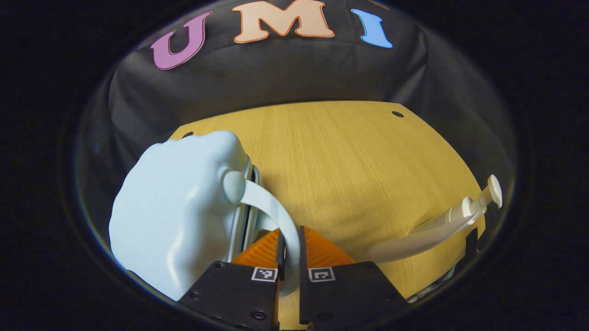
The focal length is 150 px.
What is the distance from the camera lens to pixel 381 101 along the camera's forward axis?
533mm

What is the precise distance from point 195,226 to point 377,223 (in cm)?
24.4

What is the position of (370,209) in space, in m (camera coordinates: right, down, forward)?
(0.129, 0.078, 0.215)

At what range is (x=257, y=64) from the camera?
1.221 feet

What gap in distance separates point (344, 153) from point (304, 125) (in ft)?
0.52

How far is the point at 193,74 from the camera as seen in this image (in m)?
0.33

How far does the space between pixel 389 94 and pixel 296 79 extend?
0.44 metres

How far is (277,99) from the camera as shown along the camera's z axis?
0.51 metres

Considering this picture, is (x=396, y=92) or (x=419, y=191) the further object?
(x=396, y=92)

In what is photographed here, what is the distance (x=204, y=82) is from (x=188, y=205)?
548mm

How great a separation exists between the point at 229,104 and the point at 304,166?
1.449 feet

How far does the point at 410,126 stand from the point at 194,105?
2.700 ft

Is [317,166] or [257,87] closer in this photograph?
[317,166]

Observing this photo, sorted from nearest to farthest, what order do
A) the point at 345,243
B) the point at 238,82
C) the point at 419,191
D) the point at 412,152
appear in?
the point at 345,243 < the point at 419,191 < the point at 412,152 < the point at 238,82

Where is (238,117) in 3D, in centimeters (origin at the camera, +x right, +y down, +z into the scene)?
(-20.4, -21.4, 48.4)

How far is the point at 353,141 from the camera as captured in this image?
33.5 centimetres

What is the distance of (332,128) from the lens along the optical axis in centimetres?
37.8

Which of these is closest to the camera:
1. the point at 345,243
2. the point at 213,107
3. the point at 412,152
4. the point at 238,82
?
the point at 345,243

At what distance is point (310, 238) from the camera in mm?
116

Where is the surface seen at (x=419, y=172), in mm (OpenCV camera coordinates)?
(290, 9, 247)

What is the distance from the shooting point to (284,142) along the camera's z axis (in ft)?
1.17

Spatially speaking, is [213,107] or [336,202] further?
[213,107]

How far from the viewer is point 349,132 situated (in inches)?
14.23
